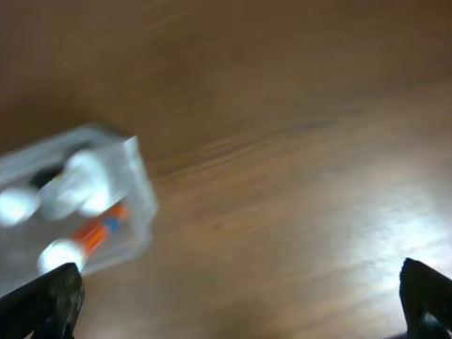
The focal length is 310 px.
### What left-right shift would put the TCP in line with the container located at (134, 169)? Give it in centimeters.
left 10.9 centimeters

### How far does the hand need to go straight ahead to be even with the container located at (134, 169)? Give it in centimeters.
23.9 centimeters

